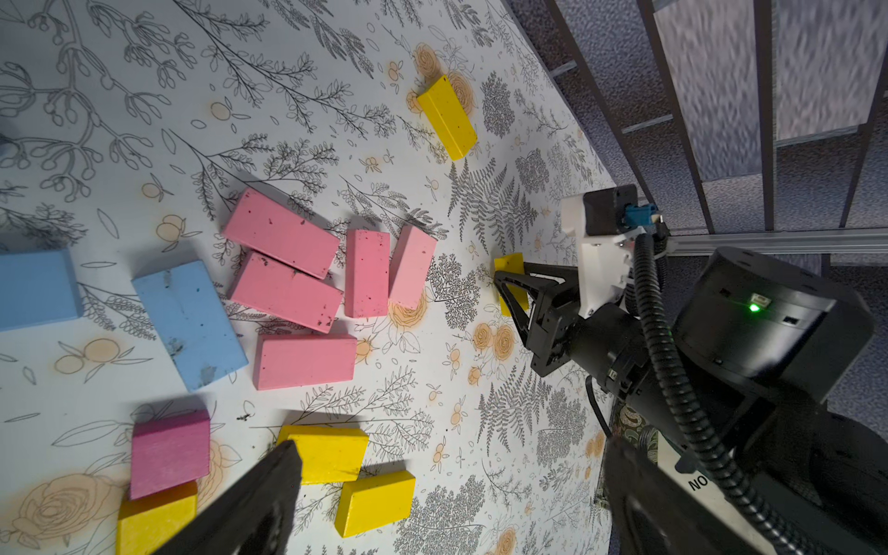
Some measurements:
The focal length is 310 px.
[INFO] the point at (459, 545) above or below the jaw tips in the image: Below
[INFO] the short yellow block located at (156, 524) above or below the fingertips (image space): Below
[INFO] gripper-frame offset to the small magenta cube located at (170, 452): Left by 14.0 cm / down by 5.7 cm / forward by 4.0 cm
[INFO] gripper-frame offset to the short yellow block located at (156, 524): Left by 14.5 cm / down by 8.4 cm / forward by 2.3 cm
